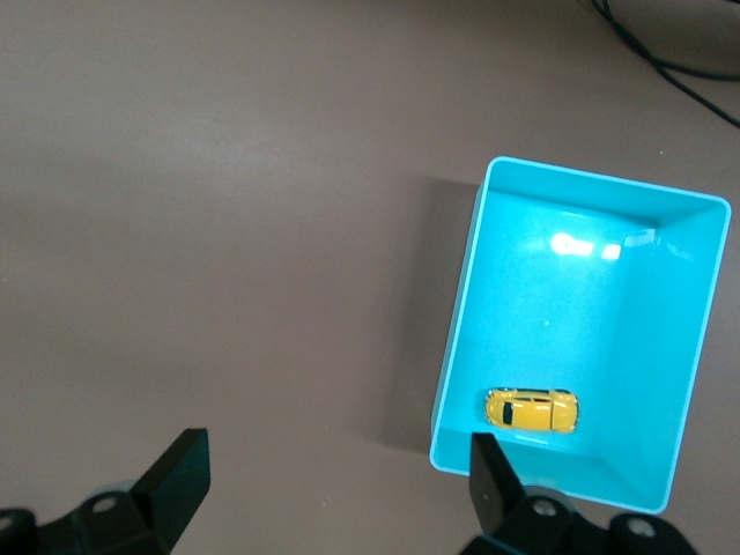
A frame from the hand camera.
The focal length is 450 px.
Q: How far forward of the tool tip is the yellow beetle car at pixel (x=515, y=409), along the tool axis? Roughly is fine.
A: 33 cm or so.
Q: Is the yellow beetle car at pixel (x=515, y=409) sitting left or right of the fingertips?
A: Should be right.
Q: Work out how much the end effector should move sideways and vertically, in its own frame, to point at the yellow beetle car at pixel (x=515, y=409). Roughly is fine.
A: Shift 18 cm right and 13 cm down.
